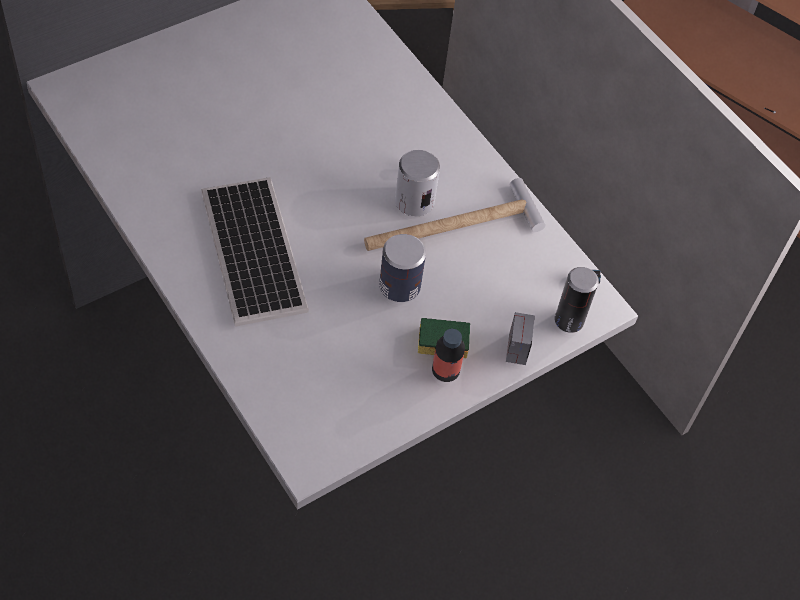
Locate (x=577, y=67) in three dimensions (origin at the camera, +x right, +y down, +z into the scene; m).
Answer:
(0.383, -0.502, 2.781)

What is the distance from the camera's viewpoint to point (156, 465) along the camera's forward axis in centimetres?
292.8

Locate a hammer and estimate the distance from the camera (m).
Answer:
(471, 218), 2.356 m

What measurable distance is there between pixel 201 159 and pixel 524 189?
1.991 ft

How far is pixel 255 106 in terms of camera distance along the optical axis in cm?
249.9

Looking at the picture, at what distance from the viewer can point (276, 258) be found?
2.282 m

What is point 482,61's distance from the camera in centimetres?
312.3

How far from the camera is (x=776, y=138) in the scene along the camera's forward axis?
142.19 inches

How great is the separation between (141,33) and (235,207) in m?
0.482

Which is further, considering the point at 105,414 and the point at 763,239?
the point at 105,414

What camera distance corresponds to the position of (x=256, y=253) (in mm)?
2285

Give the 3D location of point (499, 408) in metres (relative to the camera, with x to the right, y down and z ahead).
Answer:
(0.238, 0.259, 3.077)

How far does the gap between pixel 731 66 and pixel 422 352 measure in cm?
154.1

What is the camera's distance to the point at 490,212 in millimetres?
2366

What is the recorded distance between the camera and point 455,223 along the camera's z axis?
2.348 m

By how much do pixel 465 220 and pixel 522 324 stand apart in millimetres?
268

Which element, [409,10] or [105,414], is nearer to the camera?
[105,414]

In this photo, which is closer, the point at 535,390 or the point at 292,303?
the point at 292,303
